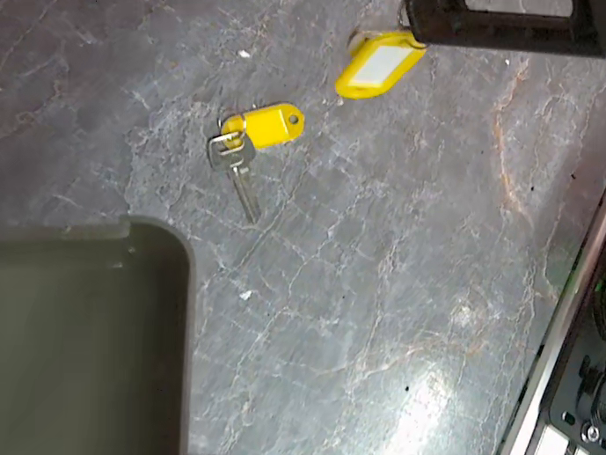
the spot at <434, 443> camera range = 15.2 inches
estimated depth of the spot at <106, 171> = 14.8 inches
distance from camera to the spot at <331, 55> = 16.2 inches
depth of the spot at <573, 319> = 16.3 inches
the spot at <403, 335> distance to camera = 15.5 inches
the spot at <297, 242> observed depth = 15.3 inches
